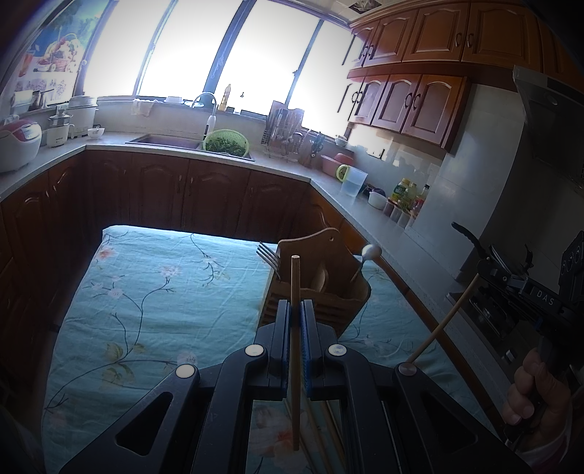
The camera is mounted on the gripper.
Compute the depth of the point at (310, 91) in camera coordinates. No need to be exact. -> 176 centimeters
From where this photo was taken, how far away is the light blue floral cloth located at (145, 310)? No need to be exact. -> 32 centimeters
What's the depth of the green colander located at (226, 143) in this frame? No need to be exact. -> 139 centimeters
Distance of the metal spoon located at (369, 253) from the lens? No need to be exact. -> 38 centimeters
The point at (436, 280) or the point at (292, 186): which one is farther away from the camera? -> The point at (292, 186)
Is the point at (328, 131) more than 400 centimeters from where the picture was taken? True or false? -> False
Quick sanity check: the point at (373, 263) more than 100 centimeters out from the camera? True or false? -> False
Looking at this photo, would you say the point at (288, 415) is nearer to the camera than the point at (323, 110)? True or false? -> True
